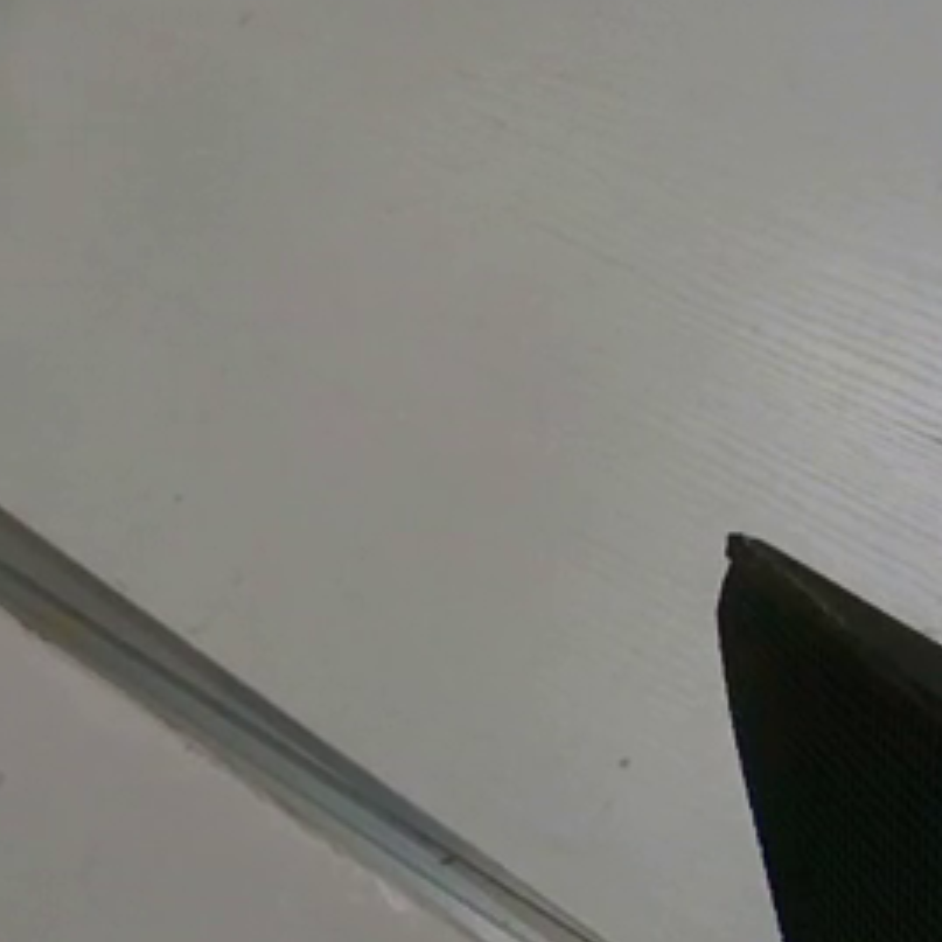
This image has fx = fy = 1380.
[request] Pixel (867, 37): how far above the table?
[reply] 0 millimeters.
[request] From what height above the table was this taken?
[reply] 361 millimeters.
